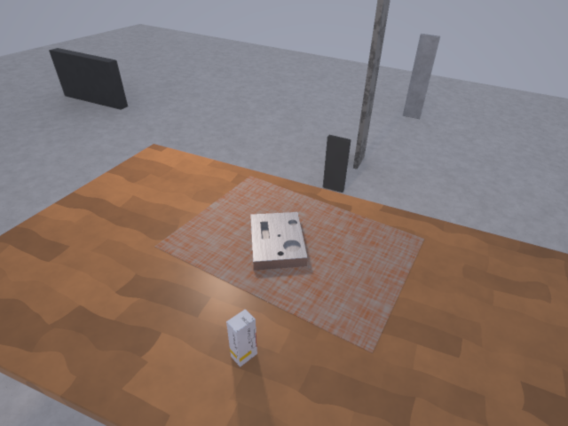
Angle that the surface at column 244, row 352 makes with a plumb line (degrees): 0
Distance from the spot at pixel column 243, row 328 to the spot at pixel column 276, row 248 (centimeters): 25.2
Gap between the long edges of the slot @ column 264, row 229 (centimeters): 1.8
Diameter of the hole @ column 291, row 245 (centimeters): 3.8
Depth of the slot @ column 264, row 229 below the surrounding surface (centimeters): 1.8
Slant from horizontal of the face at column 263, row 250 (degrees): 0
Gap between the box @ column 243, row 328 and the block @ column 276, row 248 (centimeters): 16.9
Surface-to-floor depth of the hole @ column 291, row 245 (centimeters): 1.0
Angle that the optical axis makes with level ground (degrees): 38
